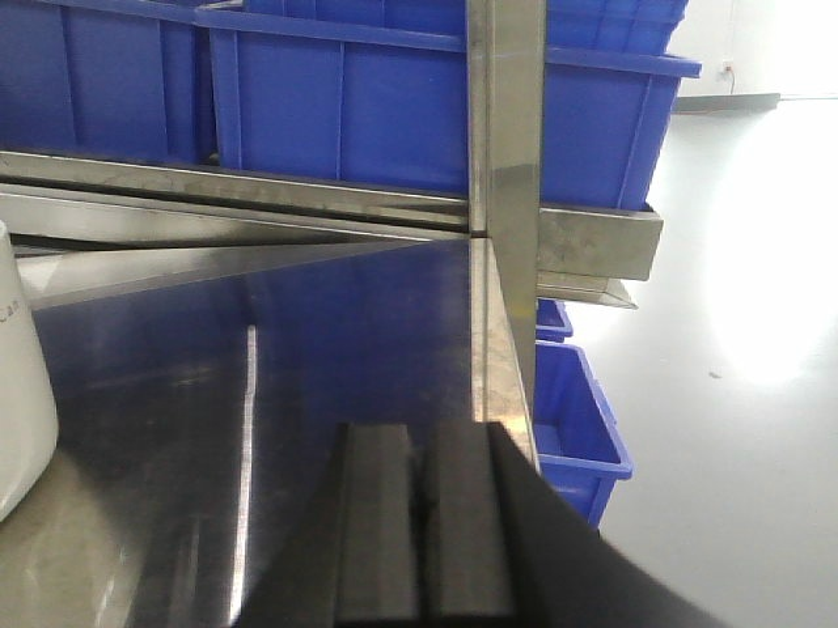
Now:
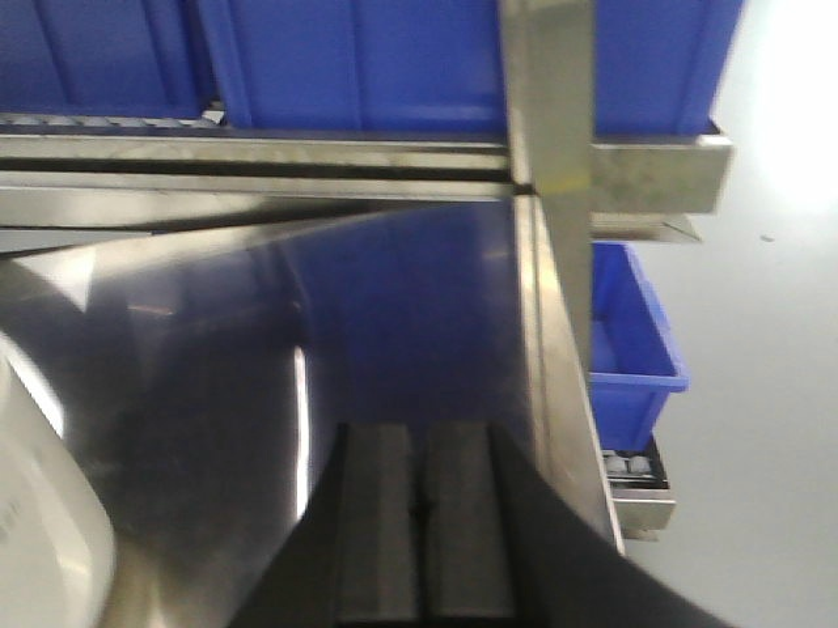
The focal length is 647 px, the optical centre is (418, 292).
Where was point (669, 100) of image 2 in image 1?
[607, 178]
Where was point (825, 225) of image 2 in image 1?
[767, 363]
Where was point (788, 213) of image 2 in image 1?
[733, 350]
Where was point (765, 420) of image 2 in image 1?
[713, 538]
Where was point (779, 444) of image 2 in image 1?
[727, 562]
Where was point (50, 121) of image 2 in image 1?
[57, 154]
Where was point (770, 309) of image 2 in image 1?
[717, 434]
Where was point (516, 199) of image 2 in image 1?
[472, 240]
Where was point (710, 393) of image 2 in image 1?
[660, 508]
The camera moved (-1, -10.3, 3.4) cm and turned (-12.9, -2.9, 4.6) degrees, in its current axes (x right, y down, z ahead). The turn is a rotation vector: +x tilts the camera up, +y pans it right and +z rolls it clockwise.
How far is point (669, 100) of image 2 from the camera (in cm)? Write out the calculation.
Same point in image 1: (607, 178)
Lens distortion: small
Corrected for the turn = (607, 178) rotated by (12.9, 2.9, -4.6) degrees = (642, -3)
Parallax in y = -3 - 100 = -103 px
Pixels from centre = -3 - 292 = -295 px
Depth = (focal length * move down - pixels from centre * move ahead) / parallax = (647 * (-10.3) - (-295) * 3.4) / (-103) = (-6664.1 - (-1003)) / (-103) = -5661.1 / (-103) = 55.0 cm
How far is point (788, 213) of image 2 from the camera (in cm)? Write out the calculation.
Same point in image 1: (733, 350)
Lens distortion: small
Corrected for the turn = (733, 350) rotated by (12.9, 2.9, -4.6) degrees = (776, 175)
Parallax in y = 175 - 213 = -38 px
Pixels from centre = 175 - 292 = -117 px
Depth = (focal length * move down - pixels from centre * move ahead) / parallax = (647 * (-10.3) - (-117) * 3.4) / (-38) = (-6664.1 - (-397.8)) / (-38) = -6266.3 / (-38) = 164.9 cm
